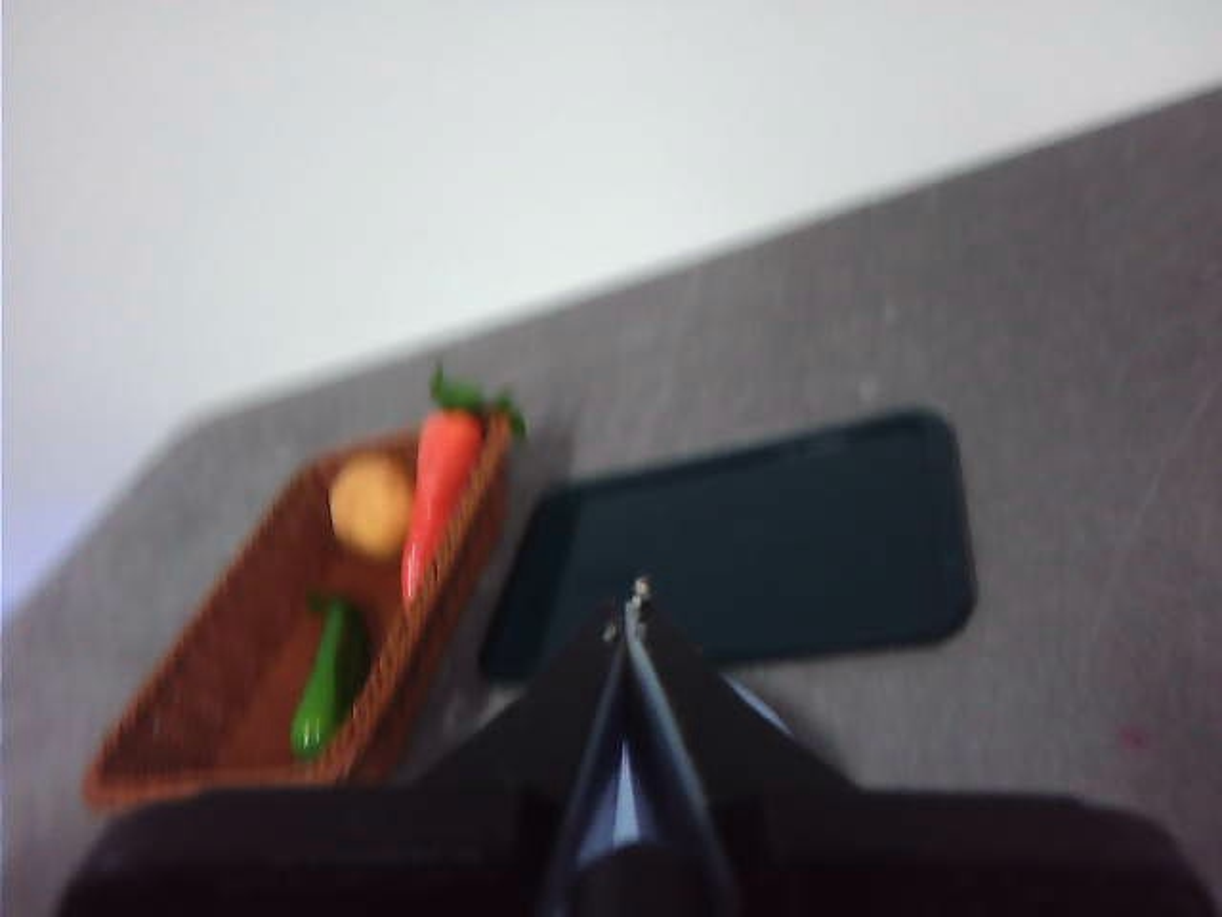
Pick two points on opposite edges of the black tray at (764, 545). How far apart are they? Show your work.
True size ≈ 27.1 cm
Opposite edges: (506, 578), (967, 520)
Size in pixels = √((967 − 506)² + (578 − 520)²) = 465 px
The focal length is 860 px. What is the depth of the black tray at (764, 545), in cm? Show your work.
Distance = focal length × true size ÷ size in pixels = 860 × 27.1 ÷ 465 = 50.1 cm
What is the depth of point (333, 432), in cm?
82.6
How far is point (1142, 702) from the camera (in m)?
0.326
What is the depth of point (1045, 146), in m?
0.656
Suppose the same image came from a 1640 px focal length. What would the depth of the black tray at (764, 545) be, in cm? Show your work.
Distance = focal length × true size ÷ size in pixels = 1640 × 27.1 ÷ 465 = 95.6 cm
